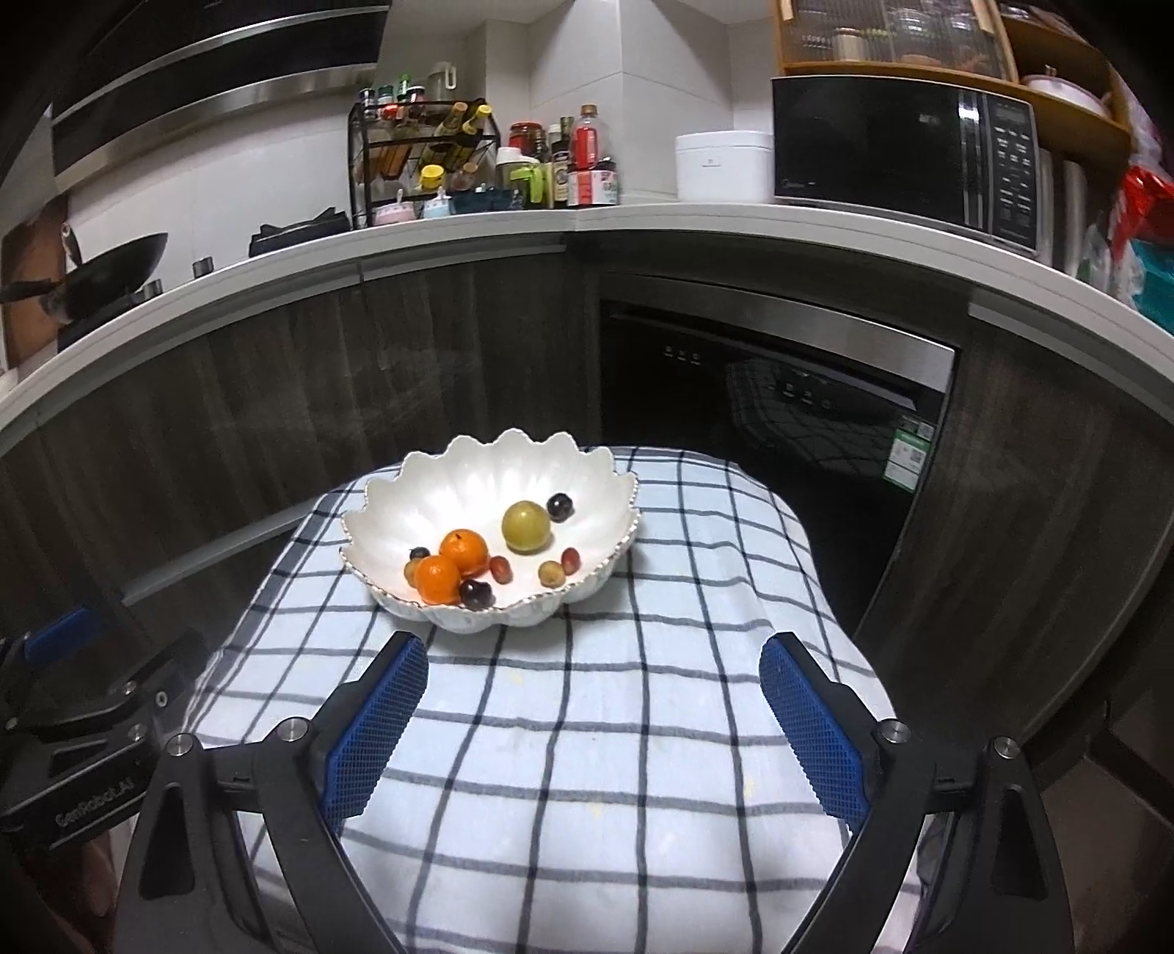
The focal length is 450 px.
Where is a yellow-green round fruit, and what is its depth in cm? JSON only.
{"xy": [527, 521], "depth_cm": 42.0}
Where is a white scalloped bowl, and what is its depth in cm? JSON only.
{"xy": [462, 488], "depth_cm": 50.6}
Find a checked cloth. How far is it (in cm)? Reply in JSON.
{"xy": [593, 780], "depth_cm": 25.0}
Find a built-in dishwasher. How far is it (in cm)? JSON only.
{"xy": [821, 402], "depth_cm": 49.5}
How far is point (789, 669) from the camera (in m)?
0.09
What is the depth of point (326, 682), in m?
0.30
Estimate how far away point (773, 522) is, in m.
0.46
